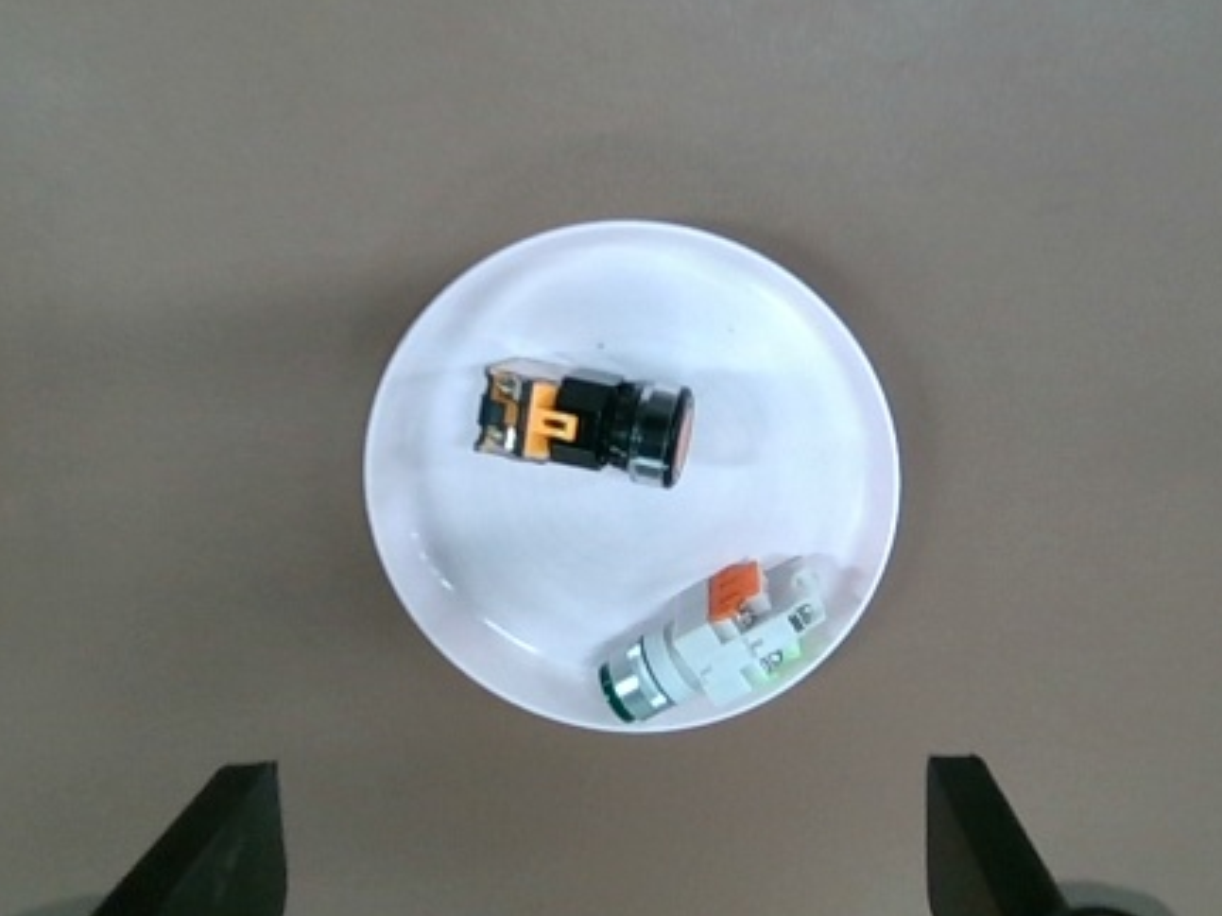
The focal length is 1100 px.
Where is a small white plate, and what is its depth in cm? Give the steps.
Pixel: (534, 571)
Edges: (367, 476), (897, 476)
Size in pixels = 897 - 367 = 530 px
Physical size ≈ 18.5 cm
Depth = focal length · physical size / size in pixels = 1100 · 18.5 / 530 = 38.4 cm
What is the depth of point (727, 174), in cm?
37.1
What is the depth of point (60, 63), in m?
0.371
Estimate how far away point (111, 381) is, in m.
0.396
